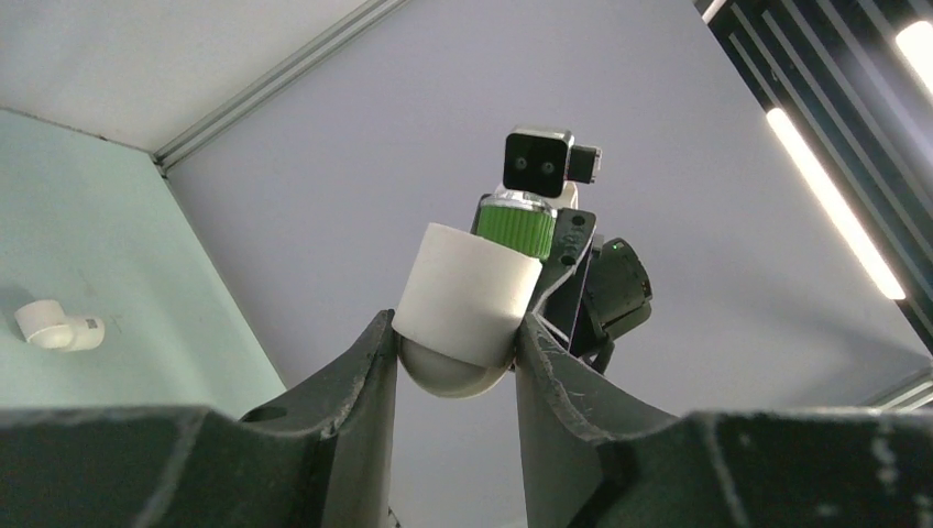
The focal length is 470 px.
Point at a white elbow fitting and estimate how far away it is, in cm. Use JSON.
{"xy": [59, 332], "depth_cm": 45.4}
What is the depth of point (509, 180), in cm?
31.8
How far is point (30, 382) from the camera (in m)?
0.43
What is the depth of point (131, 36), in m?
0.63
